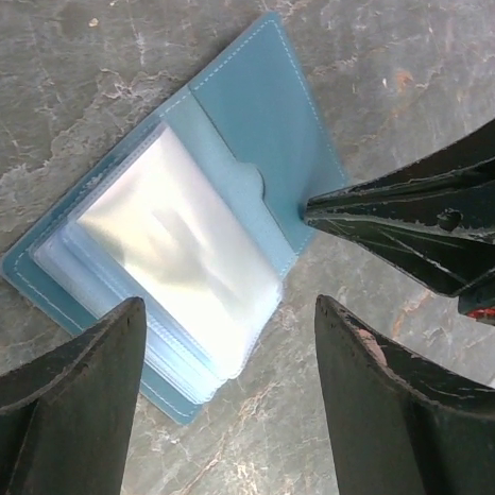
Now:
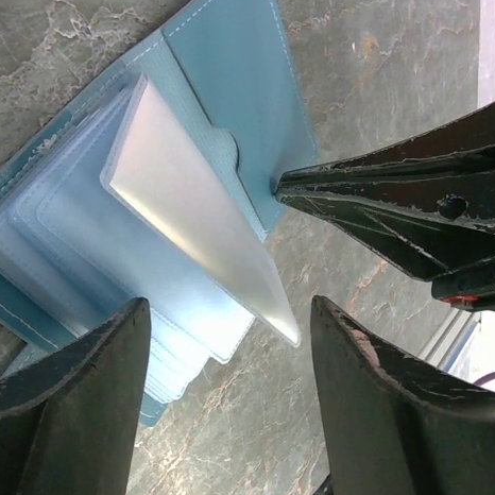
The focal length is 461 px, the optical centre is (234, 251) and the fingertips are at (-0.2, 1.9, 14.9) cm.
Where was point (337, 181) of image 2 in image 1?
[353, 203]
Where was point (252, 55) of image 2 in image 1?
[273, 99]
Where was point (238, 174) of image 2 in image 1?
[265, 202]
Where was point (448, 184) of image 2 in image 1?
[447, 199]
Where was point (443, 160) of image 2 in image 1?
[444, 179]
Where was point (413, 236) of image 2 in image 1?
[429, 251]
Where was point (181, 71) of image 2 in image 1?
[207, 117]
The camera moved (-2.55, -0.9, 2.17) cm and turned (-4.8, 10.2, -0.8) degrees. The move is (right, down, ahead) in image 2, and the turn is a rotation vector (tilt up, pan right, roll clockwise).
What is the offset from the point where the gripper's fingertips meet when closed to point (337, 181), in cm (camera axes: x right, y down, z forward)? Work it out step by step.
Same point in image 1: (353, 203)
Lens distortion: small
Corrected for the turn = (353, 203) rotated by (4.8, -10.2, 0.8) degrees = (270, 167)
Shift in x = 270 - 337 = -67 px
Pixels from centre = 270 - 234 = 36 px
Depth = (focal length * move right - pixels from centre * move ahead) / shift = (461 * (-2.55) - 36 * 2.17) / (-67) = (-1175.55 - 78.12) / (-67) = -1253.67 / (-67) = 18.7 cm
Right of the camera = (x - centre x) * depth / focal length = (337 - 234) * 18.7 / 461 = 4.2 cm
Down from the camera = (y - centre y) * depth / focal length = (181 - 251) * 18.7 / 461 = -2.8 cm
Offset = (right, down, depth) - fingertips = (4.2, -2.8, 18.7) - (-0.2, 1.9, 14.9) = (4.4, -4.7, 3.8) cm
Is that point where the fingertips would close? no
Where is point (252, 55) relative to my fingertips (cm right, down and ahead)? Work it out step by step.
Same point in image 1: (273, 99)
Lens distortion: small
Corrected for the turn = (273, 99) rotated by (4.8, -10.2, 0.8) degrees = (193, 55)
Shift in x = 193 - 252 = -59 px
Pixels from centre = 193 - 234 = -41 px
Depth = (focal length * move right - pixels from centre * move ahead) / shift = (461 * (-2.55) - (-41) * 2.17) / (-59) = (-1175.55 - (-88.97)) / (-59) = -1086.58 / (-59) = 18.4 cm
Right of the camera = (x - centre x) * depth / focal length = (252 - 234) * 18.4 / 461 = 0.7 cm
Down from the camera = (y - centre y) * depth / focal length = (55 - 251) * 18.4 / 461 = -7.8 cm
Offset = (right, down, depth) - fingertips = (0.7, -7.8, 18.4) - (-0.2, 1.9, 14.9) = (0.9, -9.7, 3.5) cm
Is that point where the fingertips would close? no
